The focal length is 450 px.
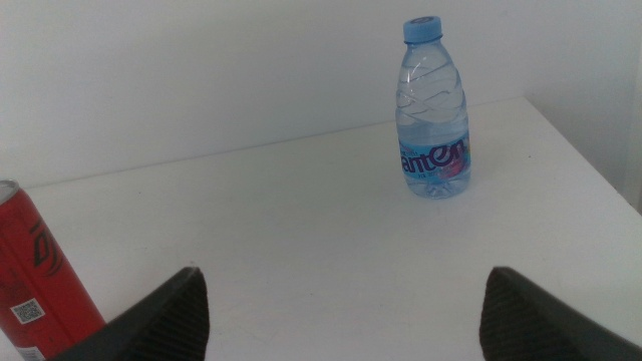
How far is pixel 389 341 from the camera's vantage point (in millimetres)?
309

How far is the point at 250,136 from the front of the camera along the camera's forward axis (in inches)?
25.79

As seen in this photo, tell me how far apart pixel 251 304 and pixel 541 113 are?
465mm

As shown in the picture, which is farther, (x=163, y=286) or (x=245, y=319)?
(x=245, y=319)

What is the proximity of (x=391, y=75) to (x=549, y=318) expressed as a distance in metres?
0.539

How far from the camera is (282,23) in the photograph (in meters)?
0.569

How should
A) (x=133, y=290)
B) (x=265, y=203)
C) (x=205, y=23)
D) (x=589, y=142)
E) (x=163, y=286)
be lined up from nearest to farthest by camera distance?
(x=163, y=286) < (x=133, y=290) < (x=265, y=203) < (x=205, y=23) < (x=589, y=142)

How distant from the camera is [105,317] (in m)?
0.392

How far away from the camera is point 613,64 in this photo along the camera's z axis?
1.887 ft

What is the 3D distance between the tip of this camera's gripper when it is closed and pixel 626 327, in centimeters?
24.8

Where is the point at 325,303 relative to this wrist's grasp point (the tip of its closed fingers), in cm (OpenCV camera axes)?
(-0.3, 6.5, 23.5)

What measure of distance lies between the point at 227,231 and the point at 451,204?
0.226 meters

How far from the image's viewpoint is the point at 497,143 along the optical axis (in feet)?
1.678

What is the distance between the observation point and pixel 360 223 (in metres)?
0.435

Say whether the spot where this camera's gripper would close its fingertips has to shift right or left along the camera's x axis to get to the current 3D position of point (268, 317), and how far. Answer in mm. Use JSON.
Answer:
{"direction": "left", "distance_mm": 47}

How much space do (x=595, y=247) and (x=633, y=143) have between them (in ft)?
1.211

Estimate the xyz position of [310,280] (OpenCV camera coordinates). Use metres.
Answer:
(-0.009, 0.084, 0.380)

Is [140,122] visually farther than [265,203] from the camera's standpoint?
Yes

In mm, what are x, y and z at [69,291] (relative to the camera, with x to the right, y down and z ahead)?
(-166, 74, 301)

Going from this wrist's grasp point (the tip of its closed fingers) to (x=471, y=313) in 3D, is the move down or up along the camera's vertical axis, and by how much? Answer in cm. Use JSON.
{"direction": "down", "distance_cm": 6.1}

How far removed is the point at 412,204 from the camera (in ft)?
1.456

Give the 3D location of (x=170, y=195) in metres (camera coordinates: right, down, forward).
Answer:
(-0.187, 0.019, 0.562)

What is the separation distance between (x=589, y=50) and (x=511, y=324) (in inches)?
22.96

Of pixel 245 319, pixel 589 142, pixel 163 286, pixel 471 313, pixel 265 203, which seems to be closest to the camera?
pixel 163 286

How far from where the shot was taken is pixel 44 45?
1.956 feet

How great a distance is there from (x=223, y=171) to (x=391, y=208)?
24.6 centimetres
